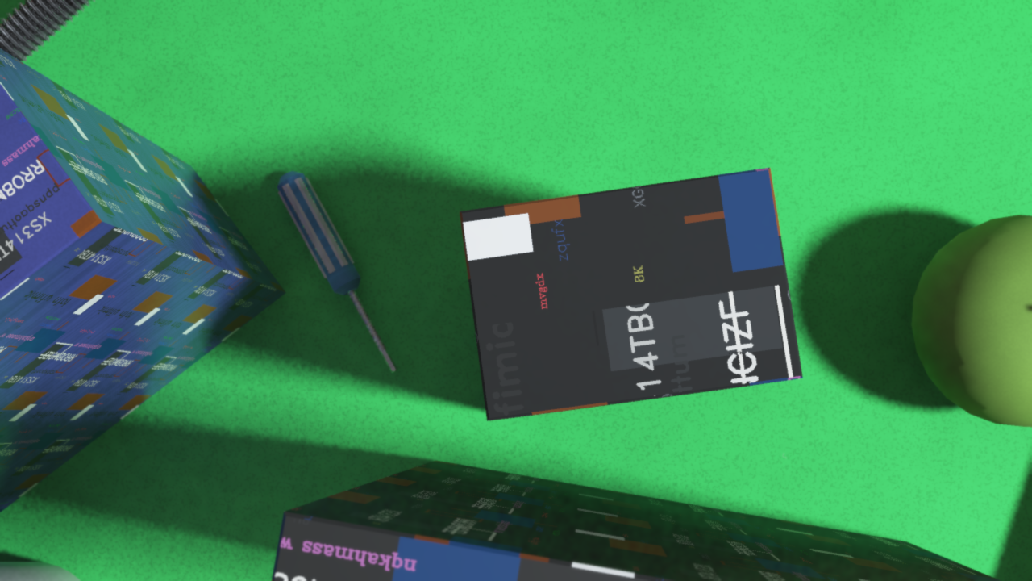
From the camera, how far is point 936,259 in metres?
0.51

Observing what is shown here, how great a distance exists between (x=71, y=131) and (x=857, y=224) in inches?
12.67

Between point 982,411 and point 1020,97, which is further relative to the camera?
point 1020,97

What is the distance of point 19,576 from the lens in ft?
1.66

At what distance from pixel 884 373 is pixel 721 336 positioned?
184 millimetres

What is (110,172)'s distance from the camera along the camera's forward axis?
1.337 feet

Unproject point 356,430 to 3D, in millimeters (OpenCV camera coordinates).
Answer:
(-68, 60, 561)

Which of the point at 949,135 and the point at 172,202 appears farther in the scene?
the point at 949,135

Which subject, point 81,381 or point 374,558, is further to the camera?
point 81,381

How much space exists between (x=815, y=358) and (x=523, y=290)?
0.20m

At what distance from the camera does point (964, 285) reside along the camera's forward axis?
19.28 inches

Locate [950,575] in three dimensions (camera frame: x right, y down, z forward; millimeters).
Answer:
(133, 87, 405)

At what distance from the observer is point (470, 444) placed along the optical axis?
21.96 inches

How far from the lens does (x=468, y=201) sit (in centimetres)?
56.7

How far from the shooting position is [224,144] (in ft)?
1.89

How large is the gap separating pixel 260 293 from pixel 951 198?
0.29 metres

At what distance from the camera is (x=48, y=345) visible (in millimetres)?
413

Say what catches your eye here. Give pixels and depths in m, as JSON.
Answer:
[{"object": "screwdriver", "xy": [326, 246], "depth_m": 0.555}]
